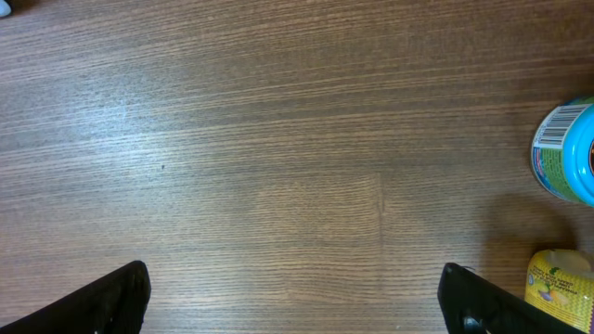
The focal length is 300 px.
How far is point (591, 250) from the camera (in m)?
0.212
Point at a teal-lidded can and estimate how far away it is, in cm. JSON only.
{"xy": [563, 137], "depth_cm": 17.9}
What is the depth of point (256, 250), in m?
0.242
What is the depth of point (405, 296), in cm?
23.2
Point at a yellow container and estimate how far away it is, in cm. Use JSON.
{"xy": [560, 282], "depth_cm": 17.7}
